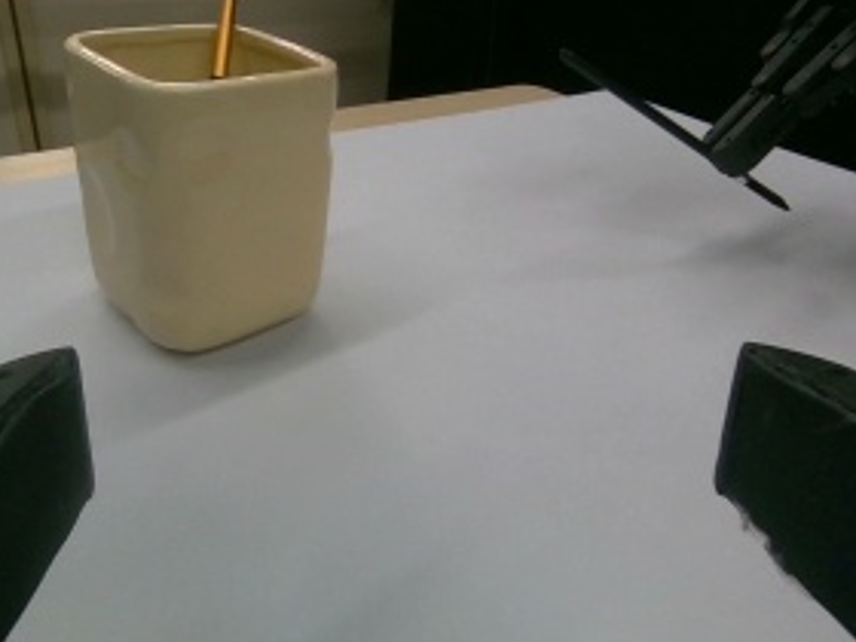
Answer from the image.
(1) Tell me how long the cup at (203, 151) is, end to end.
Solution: 13.8 cm
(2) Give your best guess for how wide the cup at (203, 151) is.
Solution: 9.7 cm
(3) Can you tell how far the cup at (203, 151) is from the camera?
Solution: 22.0 cm
